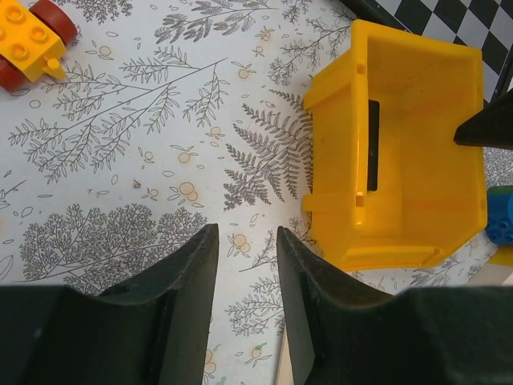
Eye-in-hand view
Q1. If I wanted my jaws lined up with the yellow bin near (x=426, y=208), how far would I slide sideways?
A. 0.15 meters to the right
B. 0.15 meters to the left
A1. A

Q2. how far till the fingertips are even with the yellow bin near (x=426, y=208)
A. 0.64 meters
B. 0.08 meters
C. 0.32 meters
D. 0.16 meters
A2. B

